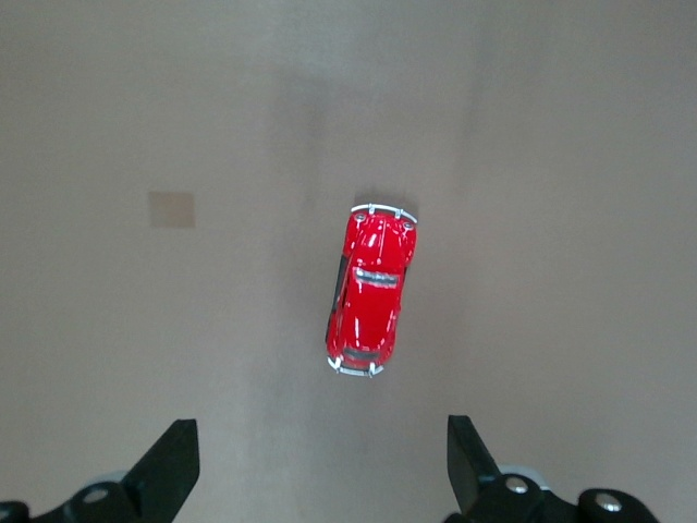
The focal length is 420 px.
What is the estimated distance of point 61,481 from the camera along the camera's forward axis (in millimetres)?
312

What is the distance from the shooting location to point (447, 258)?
0.288 m

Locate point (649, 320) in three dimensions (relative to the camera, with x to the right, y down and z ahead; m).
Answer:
(0.215, 0.039, 0.302)

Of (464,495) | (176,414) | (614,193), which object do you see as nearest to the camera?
(464,495)

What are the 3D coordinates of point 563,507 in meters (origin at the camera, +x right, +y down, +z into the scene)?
(0.052, 0.059, 0.103)

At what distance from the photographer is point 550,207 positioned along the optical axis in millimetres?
283

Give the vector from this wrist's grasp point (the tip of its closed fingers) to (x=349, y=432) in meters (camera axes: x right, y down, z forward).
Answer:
(0.008, 0.061, 0.149)

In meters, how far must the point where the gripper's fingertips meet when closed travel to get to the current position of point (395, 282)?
0.117

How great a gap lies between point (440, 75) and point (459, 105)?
0.021 m

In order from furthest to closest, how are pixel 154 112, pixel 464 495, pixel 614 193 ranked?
pixel 614 193, pixel 154 112, pixel 464 495

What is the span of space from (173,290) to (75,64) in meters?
0.149

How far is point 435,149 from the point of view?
272mm

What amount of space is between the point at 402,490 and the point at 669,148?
0.308 meters

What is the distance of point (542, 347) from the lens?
30.4cm

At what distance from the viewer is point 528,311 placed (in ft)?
0.978

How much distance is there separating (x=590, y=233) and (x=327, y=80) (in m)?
0.203

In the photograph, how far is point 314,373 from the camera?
0.992 feet

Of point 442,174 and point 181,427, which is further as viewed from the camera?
point 442,174

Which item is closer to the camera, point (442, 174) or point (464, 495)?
point (464, 495)

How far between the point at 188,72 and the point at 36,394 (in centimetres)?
24.8

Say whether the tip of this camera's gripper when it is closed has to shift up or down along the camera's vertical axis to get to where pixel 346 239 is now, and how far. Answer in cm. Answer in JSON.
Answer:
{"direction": "up", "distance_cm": 7.9}

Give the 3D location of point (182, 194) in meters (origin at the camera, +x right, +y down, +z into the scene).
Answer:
(-0.110, -0.047, 0.273)

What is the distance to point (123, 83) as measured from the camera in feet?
0.841

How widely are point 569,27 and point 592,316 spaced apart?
0.192 metres

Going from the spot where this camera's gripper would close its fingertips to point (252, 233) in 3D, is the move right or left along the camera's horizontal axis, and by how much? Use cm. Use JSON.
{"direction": "left", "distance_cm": 5.6}

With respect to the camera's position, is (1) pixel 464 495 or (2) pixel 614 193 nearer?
(1) pixel 464 495

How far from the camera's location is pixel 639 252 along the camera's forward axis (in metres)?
0.291
